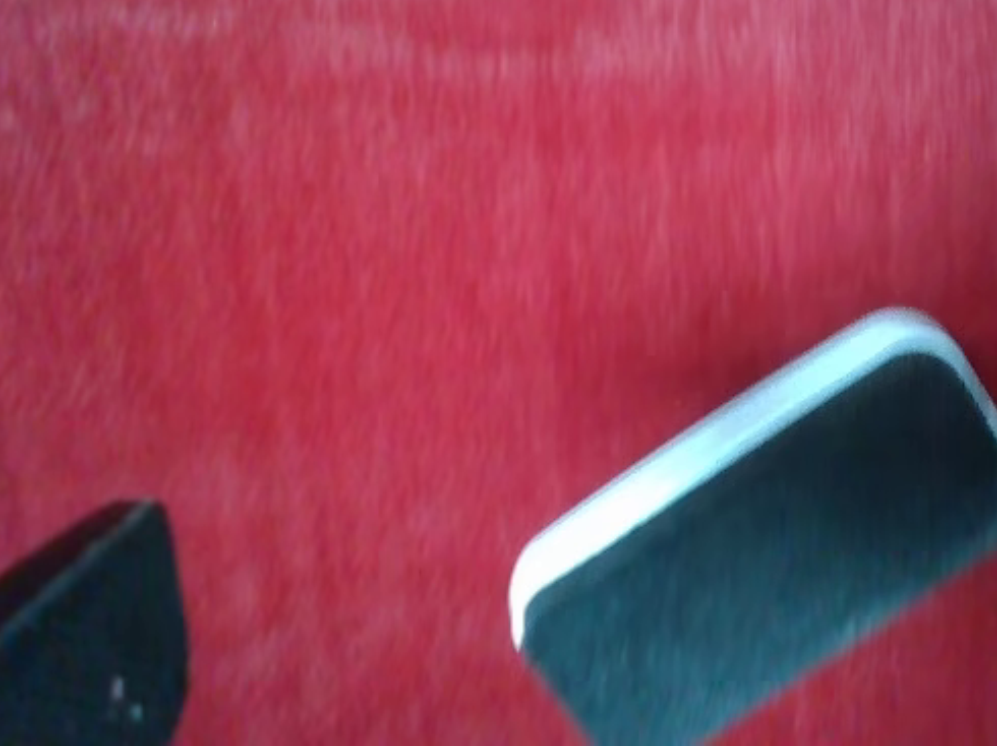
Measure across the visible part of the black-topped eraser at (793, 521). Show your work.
Physical size: about 12.7 cm
Endpoints: (548, 682), (988, 394)
Size in pixels = sqrt((988 - 548)^2 + (682 - 394)^2) = 526 px
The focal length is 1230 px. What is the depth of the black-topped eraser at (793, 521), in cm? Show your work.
Depth = focal length * physical size / size in pixels = 1230 * 12.7 / 526 = 29.7 cm
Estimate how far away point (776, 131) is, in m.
0.301
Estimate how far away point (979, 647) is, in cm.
34.4
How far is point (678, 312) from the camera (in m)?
0.311
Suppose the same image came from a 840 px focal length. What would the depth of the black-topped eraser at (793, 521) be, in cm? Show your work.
Depth = focal length * physical size / size in pixels = 840 * 12.7 / 526 = 20.3 cm
